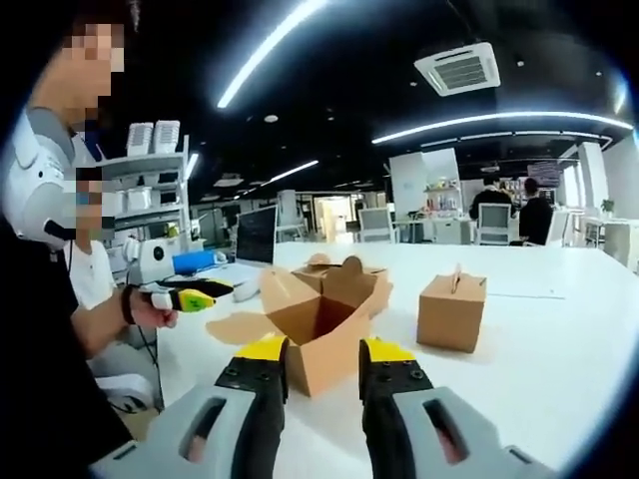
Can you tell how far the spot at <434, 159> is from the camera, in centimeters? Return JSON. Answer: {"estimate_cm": 364.7}
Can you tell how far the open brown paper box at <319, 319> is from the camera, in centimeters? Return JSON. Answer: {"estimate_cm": 31.6}
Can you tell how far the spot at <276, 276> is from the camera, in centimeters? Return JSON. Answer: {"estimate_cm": 33.6}
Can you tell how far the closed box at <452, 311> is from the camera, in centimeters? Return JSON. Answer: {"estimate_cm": 23.2}
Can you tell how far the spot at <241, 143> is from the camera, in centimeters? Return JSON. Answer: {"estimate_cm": 366.7}
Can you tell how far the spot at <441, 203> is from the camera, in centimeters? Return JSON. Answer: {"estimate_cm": 350.9}
